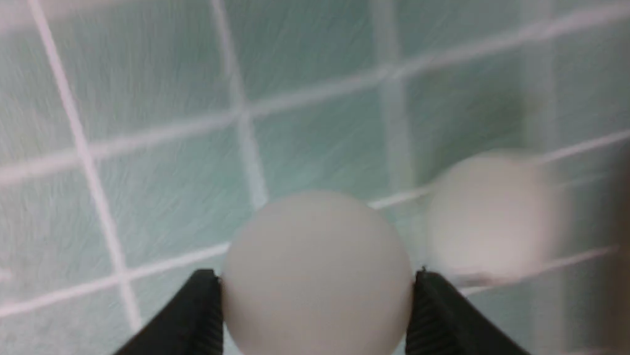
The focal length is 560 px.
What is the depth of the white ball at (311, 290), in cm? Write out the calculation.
Physical size ≈ 3.7 cm
Edges: (222, 290), (412, 290)
Size in pixels = 412 - 222 = 190 px
Distance from the camera = focal length · physical size / size in pixels = 560 · 3.7 / 190 = 10.9 cm
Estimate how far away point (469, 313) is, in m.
0.10
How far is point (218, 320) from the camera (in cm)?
10.9
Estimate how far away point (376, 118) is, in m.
0.16
